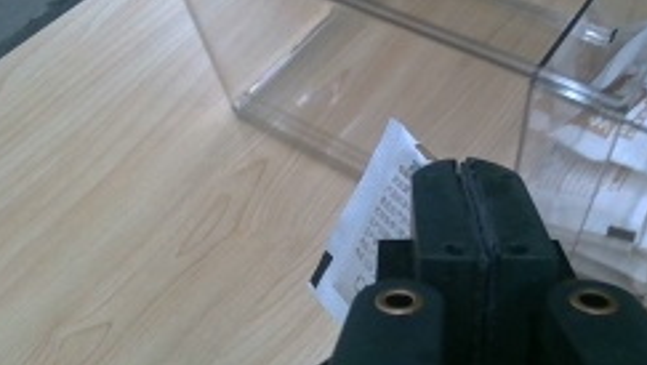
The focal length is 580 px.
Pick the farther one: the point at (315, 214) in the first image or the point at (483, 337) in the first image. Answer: the point at (315, 214) in the first image
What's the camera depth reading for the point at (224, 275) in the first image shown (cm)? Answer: roughly 25.9 centimeters
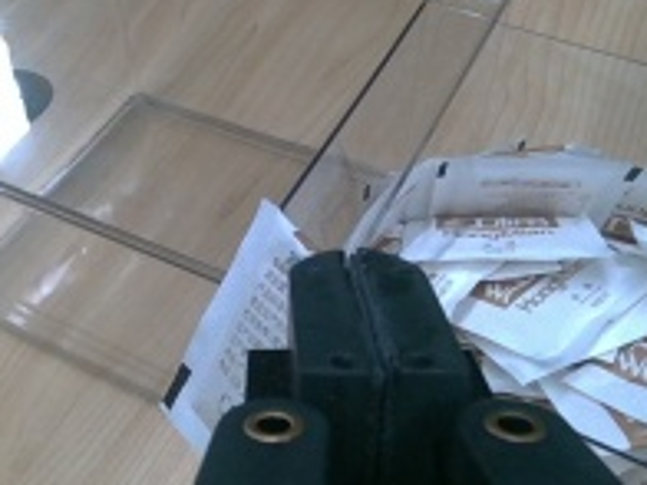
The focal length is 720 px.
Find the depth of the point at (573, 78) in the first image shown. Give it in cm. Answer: roughly 15.3 centimeters
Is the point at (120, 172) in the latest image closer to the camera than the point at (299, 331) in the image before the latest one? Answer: no
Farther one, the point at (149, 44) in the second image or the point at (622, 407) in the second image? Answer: the point at (149, 44) in the second image
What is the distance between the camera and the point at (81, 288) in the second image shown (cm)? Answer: roughly 23.1 centimeters
